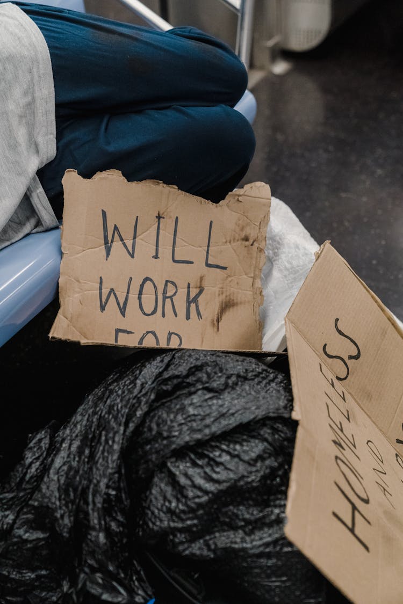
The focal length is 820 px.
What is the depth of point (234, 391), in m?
1.11
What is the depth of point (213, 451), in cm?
105.9
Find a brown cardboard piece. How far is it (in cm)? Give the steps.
Pixel: (160, 266)
Opposite edges: (63, 253), (260, 275)
Span in pixels = √((260 - 63)² + (275 - 253)²) = 198 px
Real span ≈ 31.0 cm
Depth = focal length · real span / span in pixels = 820 · 31.0 / 198 = 128.4 cm
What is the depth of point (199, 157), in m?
1.37
